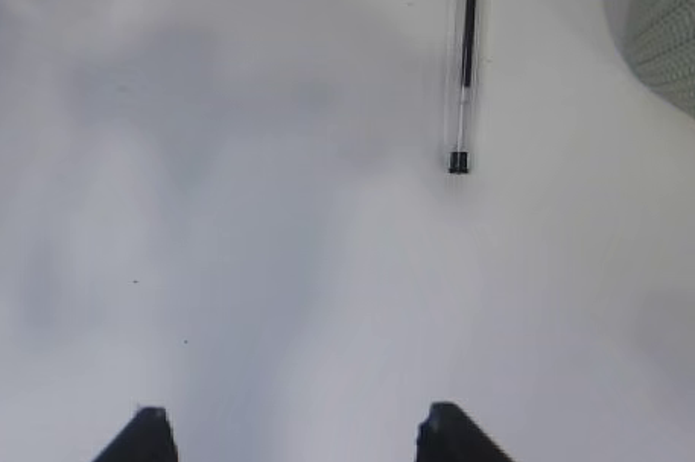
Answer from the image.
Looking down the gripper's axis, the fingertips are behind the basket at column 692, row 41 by 0.160 m.
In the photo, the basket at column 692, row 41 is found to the right of the gripper.
